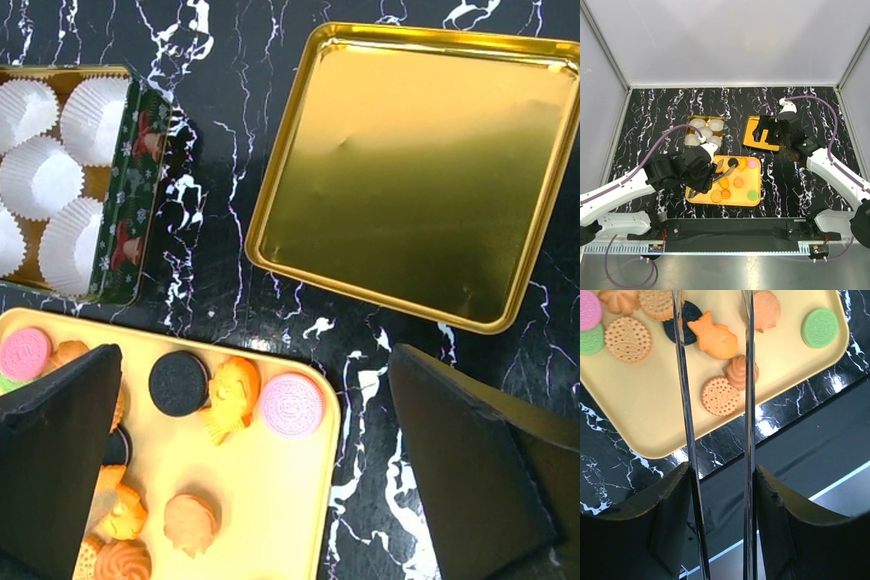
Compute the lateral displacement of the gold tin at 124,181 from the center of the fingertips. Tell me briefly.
Something like 91 millimeters to the left.
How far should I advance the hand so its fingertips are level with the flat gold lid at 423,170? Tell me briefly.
Roughly 174 millimeters.
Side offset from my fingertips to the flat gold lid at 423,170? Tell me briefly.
Something like 108 millimeters to the right.
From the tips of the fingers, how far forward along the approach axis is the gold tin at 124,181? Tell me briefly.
Roughly 194 millimeters ahead of the tips.
